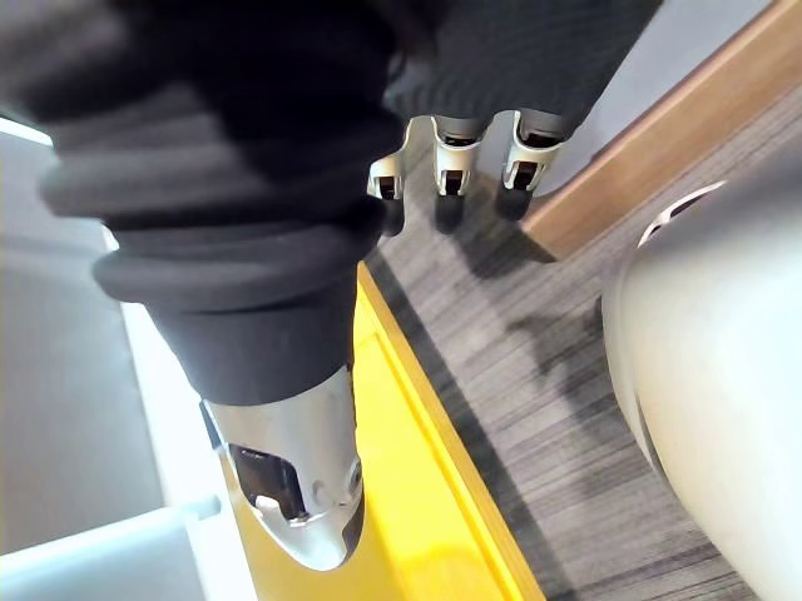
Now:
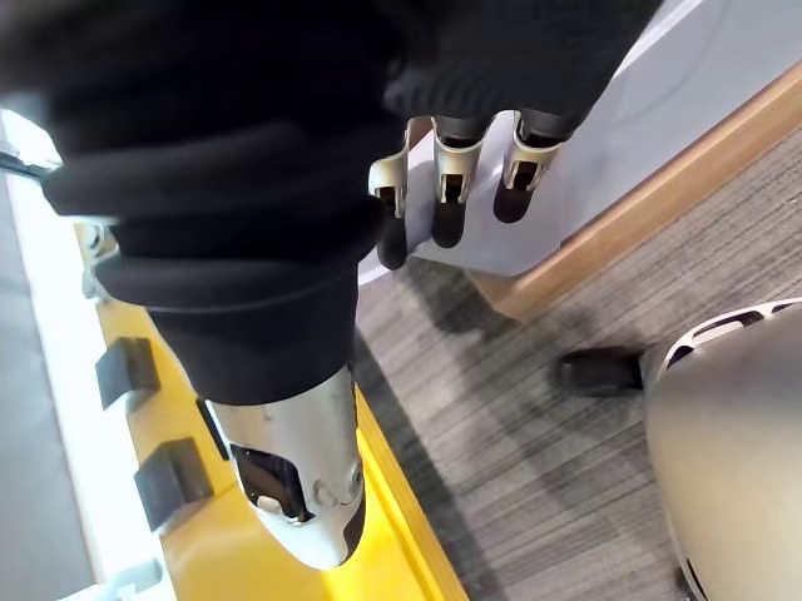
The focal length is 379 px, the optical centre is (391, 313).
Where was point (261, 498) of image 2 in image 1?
on the gripper
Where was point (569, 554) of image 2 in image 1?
[603, 487]
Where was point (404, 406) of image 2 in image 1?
[440, 351]
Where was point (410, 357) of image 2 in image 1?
[447, 304]
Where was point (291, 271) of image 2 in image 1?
on the gripper
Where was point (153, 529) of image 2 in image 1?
[215, 445]
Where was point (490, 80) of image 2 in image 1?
on the gripper
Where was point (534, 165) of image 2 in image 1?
on the gripper
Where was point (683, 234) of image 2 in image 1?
[731, 161]
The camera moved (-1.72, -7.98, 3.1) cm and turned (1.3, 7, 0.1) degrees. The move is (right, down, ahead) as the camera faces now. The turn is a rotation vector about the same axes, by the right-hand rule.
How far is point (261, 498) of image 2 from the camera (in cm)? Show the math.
Match in image 1: it moves with the camera, so can't triangulate
Depth by eye ≈ 7.0 cm
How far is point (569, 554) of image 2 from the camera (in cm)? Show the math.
Match in image 1: (603, 487)
Lens distortion: small
With the camera's turn undone = (603, 487) rotated by (-1.3, -7, -0.1) degrees = (548, 487)
Shift in y = 487 - 554 = -67 px
Pixels from centre = 487 - 313 = 174 px
Depth = (focal length * move down - pixels from centre * move ahead) / shift = (379 * (-7.98) - 174 * 3.1) / (-67) = (-3024.42 - 539.4) / (-67) = -3563.82 / (-67) = 53.2 cm
